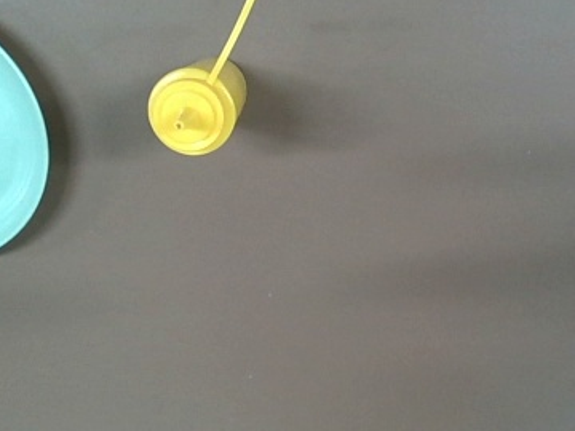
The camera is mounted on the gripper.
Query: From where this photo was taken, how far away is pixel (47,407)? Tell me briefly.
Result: Pixel (47,407) sits 56.0 centimeters from the camera.
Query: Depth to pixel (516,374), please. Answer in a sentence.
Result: The distance from the camera to pixel (516,374) comes out to 54.0 centimeters.
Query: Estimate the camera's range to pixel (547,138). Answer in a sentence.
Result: From the look of it, pixel (547,138) is 48.2 centimeters from the camera.
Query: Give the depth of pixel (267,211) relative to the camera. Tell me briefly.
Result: The photo places pixel (267,211) at a depth of 50.4 centimeters.
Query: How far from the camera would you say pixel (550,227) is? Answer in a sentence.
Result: From the viewpoint of this photo, pixel (550,227) is 50.2 centimeters away.
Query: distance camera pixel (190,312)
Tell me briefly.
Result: The camera is separated from pixel (190,312) by 53.1 centimeters.
